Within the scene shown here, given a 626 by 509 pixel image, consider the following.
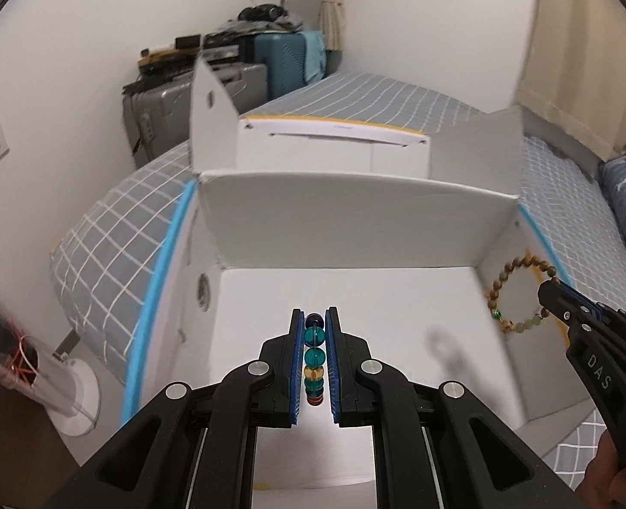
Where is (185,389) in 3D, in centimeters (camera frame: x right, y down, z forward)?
(-3.7, 3.9, 6.3)

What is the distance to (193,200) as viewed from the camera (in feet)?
0.59

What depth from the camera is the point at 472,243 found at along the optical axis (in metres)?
0.27

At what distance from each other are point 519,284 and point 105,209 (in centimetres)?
57.6

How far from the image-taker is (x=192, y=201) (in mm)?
179

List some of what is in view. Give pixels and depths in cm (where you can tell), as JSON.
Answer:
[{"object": "colourful glass bead bracelet", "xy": [314, 356]}, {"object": "open white cardboard box", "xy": [358, 214], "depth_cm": 23.3}]

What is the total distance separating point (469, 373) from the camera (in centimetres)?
21.3

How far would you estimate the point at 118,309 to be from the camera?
23.1 centimetres

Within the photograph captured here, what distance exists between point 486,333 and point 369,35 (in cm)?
126.4

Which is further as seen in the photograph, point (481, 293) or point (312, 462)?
point (481, 293)

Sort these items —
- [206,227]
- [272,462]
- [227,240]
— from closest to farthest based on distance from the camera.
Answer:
[272,462]
[206,227]
[227,240]

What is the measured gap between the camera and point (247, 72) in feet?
2.19

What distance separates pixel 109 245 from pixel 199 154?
211 mm

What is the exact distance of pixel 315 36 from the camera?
32.48 inches

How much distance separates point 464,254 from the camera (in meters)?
0.29

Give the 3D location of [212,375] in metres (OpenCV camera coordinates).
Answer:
(-0.088, 0.106, 0.202)

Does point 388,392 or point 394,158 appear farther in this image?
point 394,158

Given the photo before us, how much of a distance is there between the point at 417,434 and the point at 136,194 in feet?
1.47
